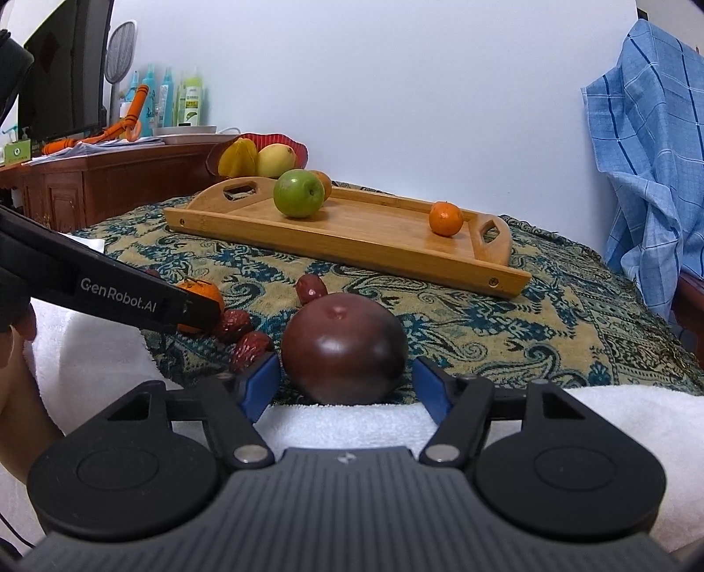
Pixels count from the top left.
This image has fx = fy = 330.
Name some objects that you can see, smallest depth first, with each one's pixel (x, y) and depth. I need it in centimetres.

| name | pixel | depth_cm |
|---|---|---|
| dark purple round fruit | [342, 348] | 14.2 |
| dried red date | [253, 344] | 16.4 |
| dried red date | [233, 324] | 19.0 |
| orange tangerine | [210, 290] | 20.1 |
| dried red date | [309, 287] | 22.7 |
| green apple | [298, 193] | 35.8 |
| orange tangerine | [445, 219] | 36.6 |
| wooden serving tray | [378, 232] | 36.8 |
| yellow pear | [274, 159] | 58.7 |
| green plastic bottle | [193, 84] | 70.3 |
| green plastic bottle | [180, 98] | 71.7 |
| red fruit basket | [261, 141] | 73.2 |

